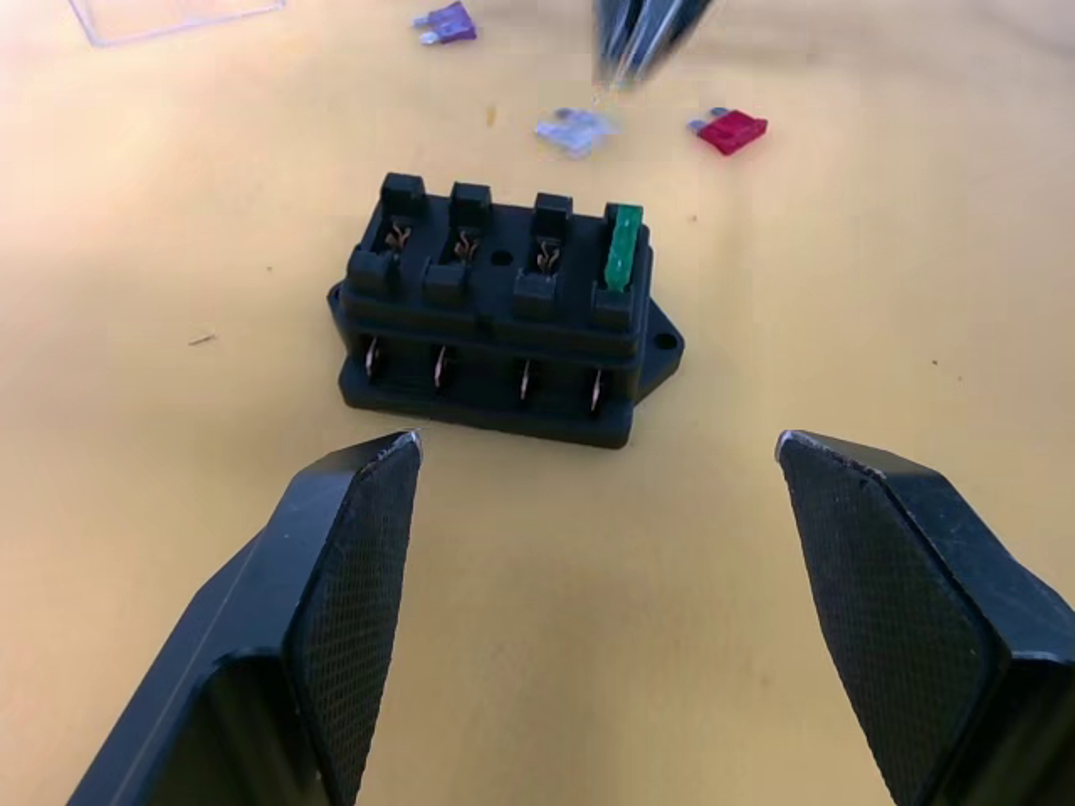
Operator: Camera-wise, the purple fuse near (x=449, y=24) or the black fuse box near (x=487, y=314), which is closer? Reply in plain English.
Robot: Weighing the purple fuse near (x=449, y=24) against the black fuse box near (x=487, y=314) for camera distance, the nearer is the black fuse box.
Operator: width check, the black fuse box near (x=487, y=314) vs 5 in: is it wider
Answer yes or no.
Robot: No
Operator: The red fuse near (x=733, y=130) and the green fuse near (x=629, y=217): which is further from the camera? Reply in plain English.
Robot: Looking at the red fuse near (x=733, y=130) and the green fuse near (x=629, y=217), the one further back is the red fuse.
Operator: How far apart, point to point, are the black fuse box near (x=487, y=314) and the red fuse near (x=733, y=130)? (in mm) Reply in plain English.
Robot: The direct distance between the black fuse box near (x=487, y=314) and the red fuse near (x=733, y=130) works out to 124 mm.
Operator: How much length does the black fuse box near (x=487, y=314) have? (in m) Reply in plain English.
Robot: The real-world length of the black fuse box near (x=487, y=314) comes to approximately 0.079 m.
